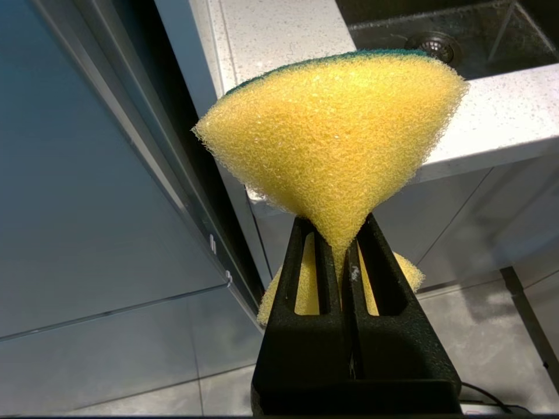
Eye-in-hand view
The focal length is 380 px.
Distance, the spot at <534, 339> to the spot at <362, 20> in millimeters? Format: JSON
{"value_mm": 958}

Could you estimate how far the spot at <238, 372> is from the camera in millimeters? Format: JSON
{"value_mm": 1057}

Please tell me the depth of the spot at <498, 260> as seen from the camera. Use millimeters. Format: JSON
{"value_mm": 876}

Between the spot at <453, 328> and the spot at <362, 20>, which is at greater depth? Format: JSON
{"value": "spot at <453, 328>"}

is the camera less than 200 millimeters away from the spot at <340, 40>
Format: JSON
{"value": false}

